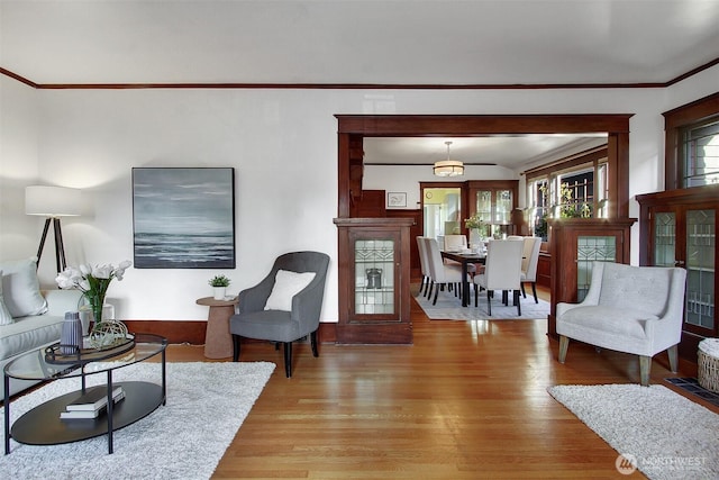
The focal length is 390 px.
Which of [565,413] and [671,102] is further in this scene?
[671,102]

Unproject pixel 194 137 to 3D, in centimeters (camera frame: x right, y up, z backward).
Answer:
(-165, 103, -389)

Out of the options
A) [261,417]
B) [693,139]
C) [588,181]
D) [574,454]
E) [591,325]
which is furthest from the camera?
[588,181]

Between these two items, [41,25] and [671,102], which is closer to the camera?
[41,25]

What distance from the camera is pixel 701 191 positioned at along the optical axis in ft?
10.2

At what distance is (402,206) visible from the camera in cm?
865

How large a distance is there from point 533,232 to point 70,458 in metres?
7.85

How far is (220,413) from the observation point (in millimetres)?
2406

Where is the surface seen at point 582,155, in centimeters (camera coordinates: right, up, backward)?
(374, 141, -649)

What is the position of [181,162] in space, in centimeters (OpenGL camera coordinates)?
(-179, 78, -390)

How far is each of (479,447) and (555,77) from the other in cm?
332

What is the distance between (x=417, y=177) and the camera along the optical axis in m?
8.64

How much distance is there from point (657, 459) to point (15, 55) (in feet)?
17.3

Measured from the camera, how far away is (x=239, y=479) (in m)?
1.81

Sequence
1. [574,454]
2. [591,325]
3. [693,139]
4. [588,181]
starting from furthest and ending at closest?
[588,181]
[693,139]
[591,325]
[574,454]

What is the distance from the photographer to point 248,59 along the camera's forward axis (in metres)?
3.26

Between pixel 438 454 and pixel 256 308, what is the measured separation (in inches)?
81.6

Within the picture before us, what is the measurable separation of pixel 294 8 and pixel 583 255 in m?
3.40

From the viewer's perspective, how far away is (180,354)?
3578 millimetres

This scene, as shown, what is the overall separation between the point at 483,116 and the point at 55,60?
12.8ft

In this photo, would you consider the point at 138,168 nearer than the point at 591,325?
No

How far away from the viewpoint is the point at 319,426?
2.28 metres

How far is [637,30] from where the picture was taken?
2.80m
